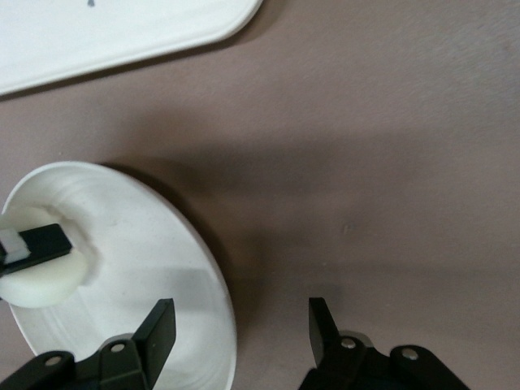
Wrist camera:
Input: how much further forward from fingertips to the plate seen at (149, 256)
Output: 5.0 cm.
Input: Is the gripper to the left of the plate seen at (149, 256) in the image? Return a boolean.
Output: False
